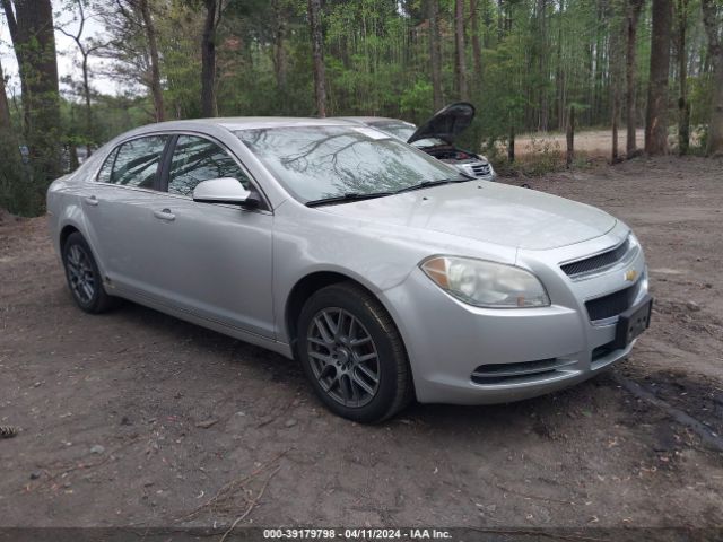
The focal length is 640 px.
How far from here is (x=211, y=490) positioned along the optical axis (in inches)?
115

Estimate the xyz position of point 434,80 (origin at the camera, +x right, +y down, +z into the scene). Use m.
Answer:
(2.14, -5.59, 18.81)

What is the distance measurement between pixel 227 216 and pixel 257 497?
1.77m

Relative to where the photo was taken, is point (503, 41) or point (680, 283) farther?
point (503, 41)

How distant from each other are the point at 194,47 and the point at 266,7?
49.7 feet

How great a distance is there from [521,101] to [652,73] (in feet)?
11.6

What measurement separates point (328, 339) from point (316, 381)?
285mm

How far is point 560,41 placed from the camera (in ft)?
86.0

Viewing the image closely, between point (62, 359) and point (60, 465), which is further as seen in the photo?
point (62, 359)

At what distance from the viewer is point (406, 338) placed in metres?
3.08

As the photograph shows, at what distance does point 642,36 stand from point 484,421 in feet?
90.6

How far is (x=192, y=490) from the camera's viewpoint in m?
2.93

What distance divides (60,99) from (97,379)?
1360 centimetres

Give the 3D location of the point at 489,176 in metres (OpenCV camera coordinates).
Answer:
(2.26, -1.66, 11.30)

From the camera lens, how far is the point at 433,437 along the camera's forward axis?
3.28m

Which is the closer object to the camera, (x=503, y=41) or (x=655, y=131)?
(x=655, y=131)

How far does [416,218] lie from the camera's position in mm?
3424

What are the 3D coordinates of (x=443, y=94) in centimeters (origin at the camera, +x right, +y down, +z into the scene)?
(285, -615, 2230)

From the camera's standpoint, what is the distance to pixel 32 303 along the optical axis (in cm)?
602

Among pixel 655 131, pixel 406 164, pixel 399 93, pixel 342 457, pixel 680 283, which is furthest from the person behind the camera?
pixel 399 93

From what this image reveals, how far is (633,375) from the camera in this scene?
384 cm

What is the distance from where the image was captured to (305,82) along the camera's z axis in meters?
20.5

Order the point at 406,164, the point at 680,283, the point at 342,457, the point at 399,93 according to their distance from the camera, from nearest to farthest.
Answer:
1. the point at 342,457
2. the point at 406,164
3. the point at 680,283
4. the point at 399,93
